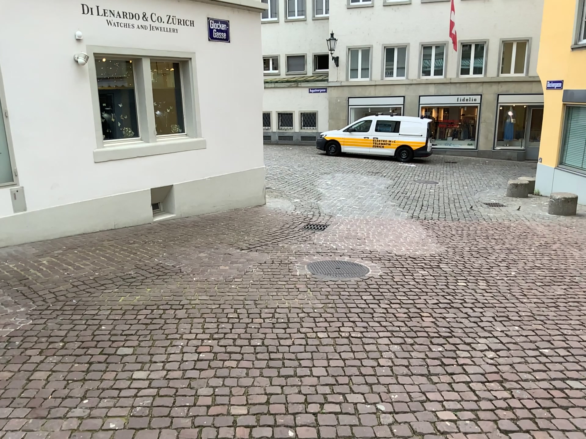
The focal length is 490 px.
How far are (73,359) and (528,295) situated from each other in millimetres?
3967

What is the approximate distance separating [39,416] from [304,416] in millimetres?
1406

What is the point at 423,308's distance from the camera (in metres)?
4.28

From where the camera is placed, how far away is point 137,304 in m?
4.28

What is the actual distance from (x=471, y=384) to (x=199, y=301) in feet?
7.83

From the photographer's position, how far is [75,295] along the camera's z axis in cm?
448

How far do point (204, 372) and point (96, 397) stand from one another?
0.65 m

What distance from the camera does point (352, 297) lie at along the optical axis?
15.0 ft

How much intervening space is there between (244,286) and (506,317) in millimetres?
2386

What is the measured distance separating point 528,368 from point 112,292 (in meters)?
3.52

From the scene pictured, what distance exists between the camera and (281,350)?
3.44 meters

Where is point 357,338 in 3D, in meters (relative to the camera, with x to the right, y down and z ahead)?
(0.52, 0.89, 3.64)

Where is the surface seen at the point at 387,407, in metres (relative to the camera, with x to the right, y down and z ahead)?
(0.56, 1.05, 2.74)

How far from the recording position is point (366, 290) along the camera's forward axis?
15.6ft

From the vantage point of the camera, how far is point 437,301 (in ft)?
14.6

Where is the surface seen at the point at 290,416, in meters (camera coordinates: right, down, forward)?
(0.01, 1.06, 2.63)

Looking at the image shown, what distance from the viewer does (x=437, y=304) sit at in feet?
14.4

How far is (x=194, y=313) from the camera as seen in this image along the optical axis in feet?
13.4
